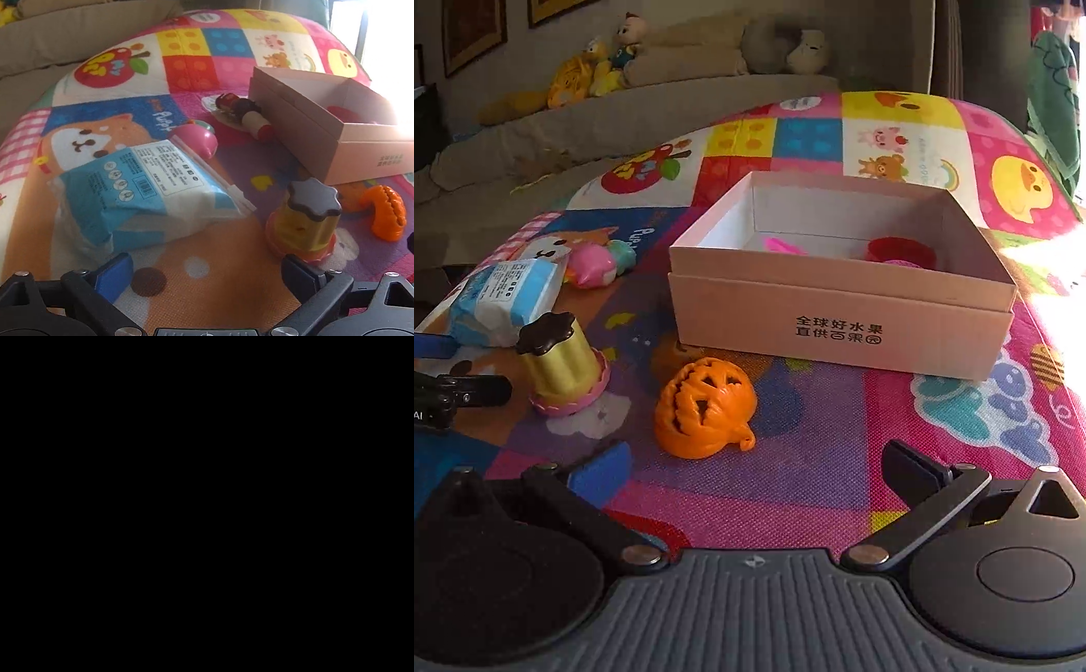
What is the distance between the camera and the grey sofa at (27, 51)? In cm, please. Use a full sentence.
The grey sofa at (27, 51) lies at roughly 94.6 cm from the camera.
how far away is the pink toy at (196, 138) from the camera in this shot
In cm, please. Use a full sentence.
The photo places the pink toy at (196, 138) at a depth of 24.4 cm.
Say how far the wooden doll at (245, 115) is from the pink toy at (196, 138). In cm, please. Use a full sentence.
The 3D distance between the wooden doll at (245, 115) and the pink toy at (196, 138) comes to 10.6 cm.
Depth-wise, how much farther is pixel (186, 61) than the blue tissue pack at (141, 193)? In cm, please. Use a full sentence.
With the blue tissue pack at (141, 193) set to zero depth, pixel (186, 61) sits at 32.2 cm.
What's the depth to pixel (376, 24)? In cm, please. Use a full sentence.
From where the picture was taken, pixel (376, 24) is about 206.6 cm away.
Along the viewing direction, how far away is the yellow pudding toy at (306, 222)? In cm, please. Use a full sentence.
The distance from the camera to the yellow pudding toy at (306, 222) comes out to 15.1 cm.
